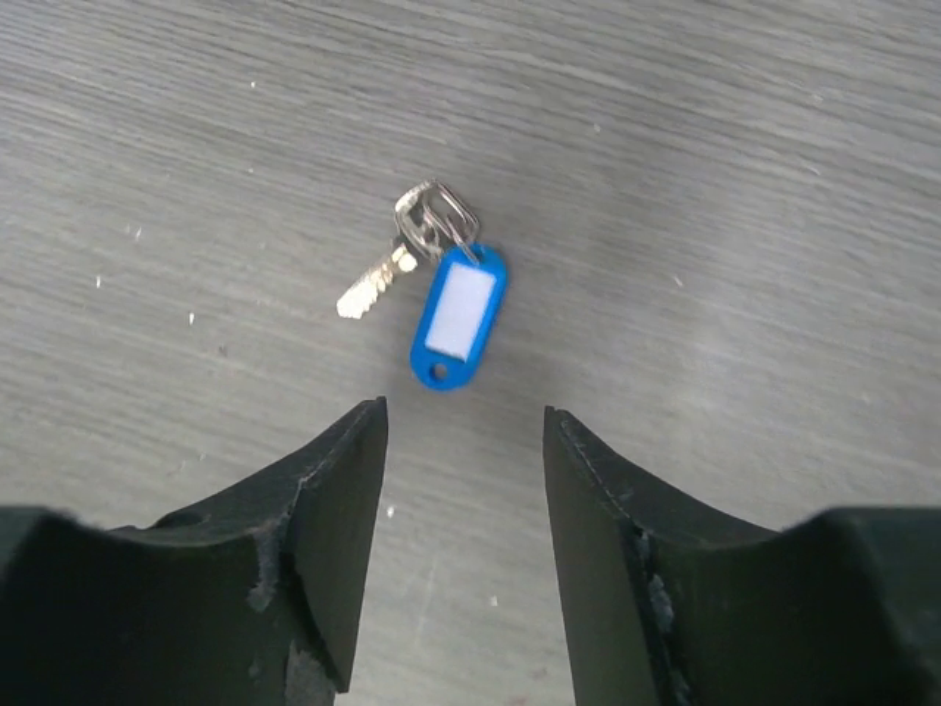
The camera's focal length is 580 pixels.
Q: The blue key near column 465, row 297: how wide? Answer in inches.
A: 0.9
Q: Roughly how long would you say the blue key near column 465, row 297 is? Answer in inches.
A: 1.9
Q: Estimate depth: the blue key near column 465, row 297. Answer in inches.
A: 7.1
